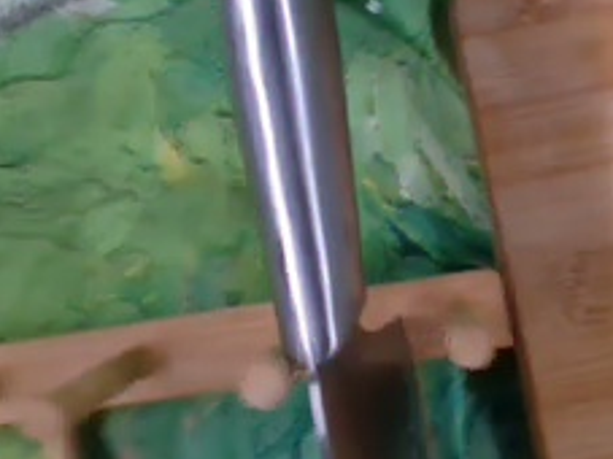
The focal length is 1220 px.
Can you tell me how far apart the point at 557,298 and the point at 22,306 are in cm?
14.9

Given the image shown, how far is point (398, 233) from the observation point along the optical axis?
1.112 ft

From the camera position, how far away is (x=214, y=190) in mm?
343

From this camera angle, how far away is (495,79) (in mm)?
320

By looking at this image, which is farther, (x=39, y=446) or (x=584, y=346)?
(x=39, y=446)

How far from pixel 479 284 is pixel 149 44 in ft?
0.371

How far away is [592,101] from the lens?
318 mm

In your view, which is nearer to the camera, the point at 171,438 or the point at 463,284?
the point at 463,284

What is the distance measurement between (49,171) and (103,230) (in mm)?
22

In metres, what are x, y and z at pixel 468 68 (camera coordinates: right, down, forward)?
(0.043, -0.043, 0.321)

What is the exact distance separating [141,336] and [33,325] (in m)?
0.037

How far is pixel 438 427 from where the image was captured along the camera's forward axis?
338mm

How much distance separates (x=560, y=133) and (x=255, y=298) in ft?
0.315

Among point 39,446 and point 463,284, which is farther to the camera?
point 39,446

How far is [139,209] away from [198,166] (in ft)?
0.068

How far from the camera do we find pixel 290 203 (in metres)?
0.237

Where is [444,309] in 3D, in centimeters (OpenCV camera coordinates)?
(3.7, 2.1, 32.5)

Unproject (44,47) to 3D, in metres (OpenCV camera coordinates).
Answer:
(-0.073, -0.051, 0.346)

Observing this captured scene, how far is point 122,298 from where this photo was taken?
0.348m

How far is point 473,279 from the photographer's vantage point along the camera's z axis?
32.5 centimetres

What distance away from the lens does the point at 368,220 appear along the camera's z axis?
1.114 ft
